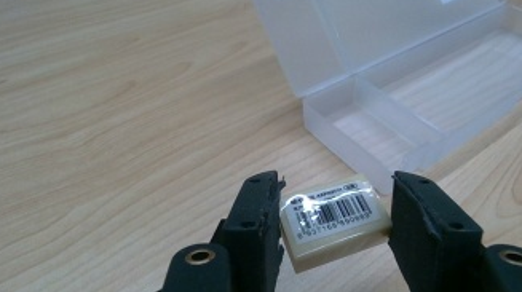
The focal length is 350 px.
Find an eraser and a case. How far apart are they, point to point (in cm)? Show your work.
Eraser: pixel (336, 220), depth ≈ 9.4 cm
Case: pixel (411, 63), depth ≈ 24.4 cm
Difference across the image ≈ 11.6 cm
Depth difference = 24.4 − 9.4 = 15.0 cm
Straight-line distance = √(difference across the image² + depth difference²) = √(11.6² + 15.0²) = 19.0 cm
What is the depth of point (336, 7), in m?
0.212
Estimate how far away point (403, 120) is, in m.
0.199
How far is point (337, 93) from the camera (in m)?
0.211
